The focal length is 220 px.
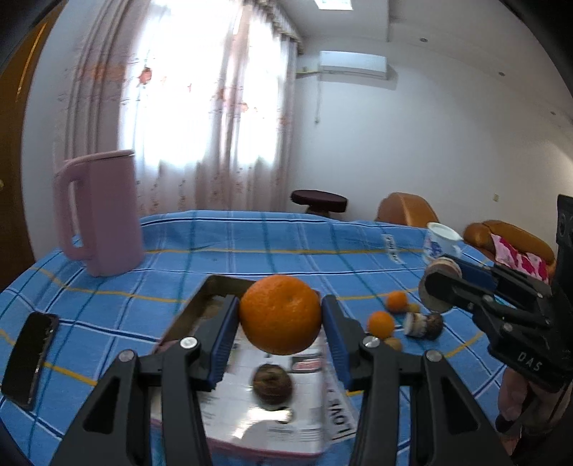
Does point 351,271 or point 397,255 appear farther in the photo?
point 397,255

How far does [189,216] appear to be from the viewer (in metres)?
0.46

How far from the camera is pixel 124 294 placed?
0.862 ft

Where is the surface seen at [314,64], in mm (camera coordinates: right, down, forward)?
(423, -2243, 2011)

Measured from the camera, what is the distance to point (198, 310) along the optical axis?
249 mm

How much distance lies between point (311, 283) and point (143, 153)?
986 mm

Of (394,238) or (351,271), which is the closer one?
(351,271)

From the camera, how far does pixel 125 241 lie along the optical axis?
317 millimetres

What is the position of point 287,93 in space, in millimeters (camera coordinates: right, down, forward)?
(77, -1703, 2029)

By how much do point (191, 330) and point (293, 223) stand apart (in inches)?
12.86

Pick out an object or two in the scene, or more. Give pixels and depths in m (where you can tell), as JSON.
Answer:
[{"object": "bench", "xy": [251, 237], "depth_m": 0.457}, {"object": "dark phone", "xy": [30, 358]}, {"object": "tin box", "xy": [272, 405], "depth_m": 0.158}, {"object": "brown round fruit", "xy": [273, 385], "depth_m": 0.159}]

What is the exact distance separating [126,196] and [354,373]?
396 millimetres

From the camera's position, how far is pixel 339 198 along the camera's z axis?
2205 millimetres

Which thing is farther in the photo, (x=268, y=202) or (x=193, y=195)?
(x=268, y=202)

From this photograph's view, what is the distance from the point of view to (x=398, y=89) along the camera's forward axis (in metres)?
1.81

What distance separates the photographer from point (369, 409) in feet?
0.15

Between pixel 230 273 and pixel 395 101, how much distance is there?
8.862 feet

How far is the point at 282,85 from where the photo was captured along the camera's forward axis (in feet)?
6.16
